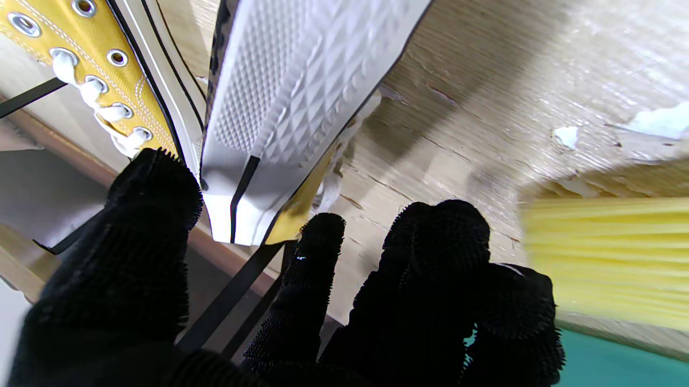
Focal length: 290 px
What's the distance to pixel (570, 79) from the camera position, in metres? Use a full sentence.
The z-distance from the camera to pixel (570, 79) is 0.091 m.
What's the distance to pixel (556, 45) from the camera position, in metres? Use a full sentence.
The z-distance from the camera to pixel (556, 45) is 0.087 m.
What's the distance to pixel (357, 286) from the camera position, in metres? Use a full sentence.
The z-distance from the camera to pixel (357, 286) is 0.307 m.
What's the distance to pixel (50, 143) from the camera position, in metres? Use a full sentence.
The z-distance from the camera to pixel (50, 143) is 0.526 m.
